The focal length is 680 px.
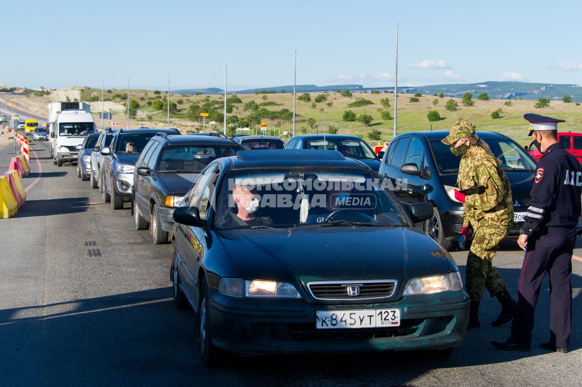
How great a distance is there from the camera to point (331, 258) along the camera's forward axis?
457 centimetres

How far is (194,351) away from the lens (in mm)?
5289

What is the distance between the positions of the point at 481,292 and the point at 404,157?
5756mm

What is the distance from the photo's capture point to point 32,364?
16.3 feet

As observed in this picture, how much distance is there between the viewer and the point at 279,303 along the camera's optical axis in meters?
4.33

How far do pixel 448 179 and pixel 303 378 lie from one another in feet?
19.5

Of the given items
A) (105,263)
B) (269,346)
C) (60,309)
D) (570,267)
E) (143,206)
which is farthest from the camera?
(143,206)

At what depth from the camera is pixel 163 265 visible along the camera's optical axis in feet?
29.7

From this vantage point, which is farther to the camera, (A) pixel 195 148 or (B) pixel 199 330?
(A) pixel 195 148

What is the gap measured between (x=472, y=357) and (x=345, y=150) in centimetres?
1142

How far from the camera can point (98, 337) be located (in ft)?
18.7

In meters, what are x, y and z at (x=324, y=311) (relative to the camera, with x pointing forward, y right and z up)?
(4.30, 0.21, -0.74)

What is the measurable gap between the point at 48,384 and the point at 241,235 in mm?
1672

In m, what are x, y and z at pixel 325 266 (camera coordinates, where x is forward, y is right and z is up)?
(4.46, 0.22, -0.47)

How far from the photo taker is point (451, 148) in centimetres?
600

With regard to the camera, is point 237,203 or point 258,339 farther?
point 237,203

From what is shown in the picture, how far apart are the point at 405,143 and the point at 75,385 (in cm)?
809

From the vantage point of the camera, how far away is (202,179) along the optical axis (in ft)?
21.7

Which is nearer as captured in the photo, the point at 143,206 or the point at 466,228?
the point at 466,228

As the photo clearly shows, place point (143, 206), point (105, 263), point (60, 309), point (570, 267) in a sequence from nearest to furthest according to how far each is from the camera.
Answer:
point (570, 267), point (60, 309), point (105, 263), point (143, 206)

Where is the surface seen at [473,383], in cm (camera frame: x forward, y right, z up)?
(455, 122, -127)

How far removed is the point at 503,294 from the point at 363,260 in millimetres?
2062

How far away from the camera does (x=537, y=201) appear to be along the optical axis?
5109 mm
